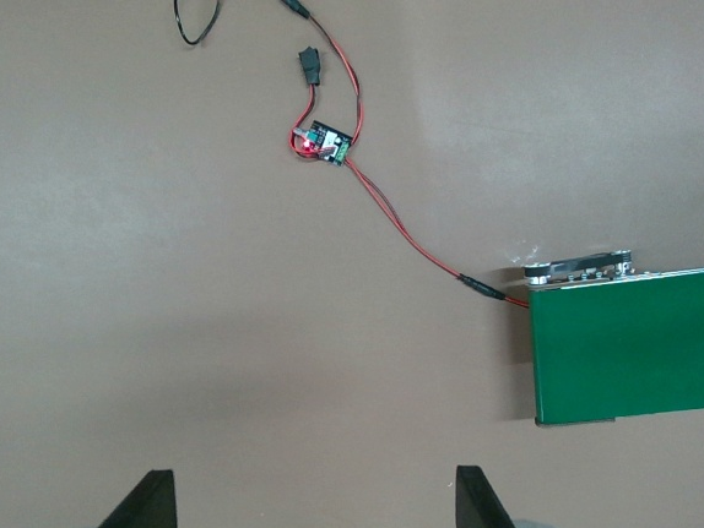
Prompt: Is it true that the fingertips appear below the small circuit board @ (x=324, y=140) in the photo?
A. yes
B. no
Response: A. yes

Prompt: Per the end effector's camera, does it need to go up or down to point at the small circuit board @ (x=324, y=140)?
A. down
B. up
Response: B. up

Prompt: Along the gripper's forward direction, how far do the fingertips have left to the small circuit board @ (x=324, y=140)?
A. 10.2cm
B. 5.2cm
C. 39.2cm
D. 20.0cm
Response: C. 39.2cm

